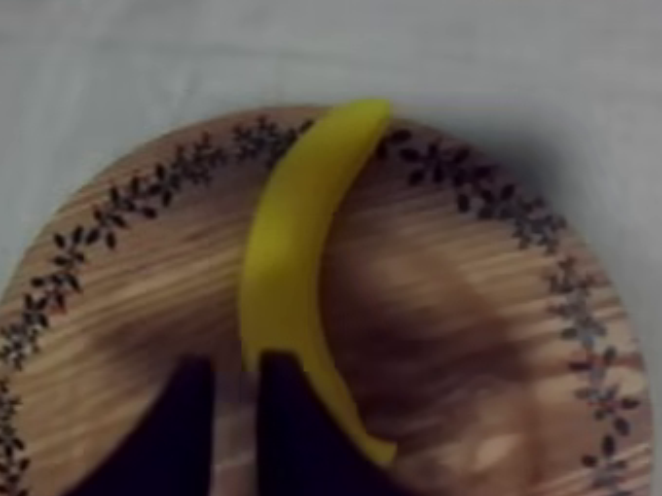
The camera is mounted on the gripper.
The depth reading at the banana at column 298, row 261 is 290 mm.
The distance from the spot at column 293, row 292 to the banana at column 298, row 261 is 12 mm.
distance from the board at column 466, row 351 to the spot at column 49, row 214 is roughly 203 mm
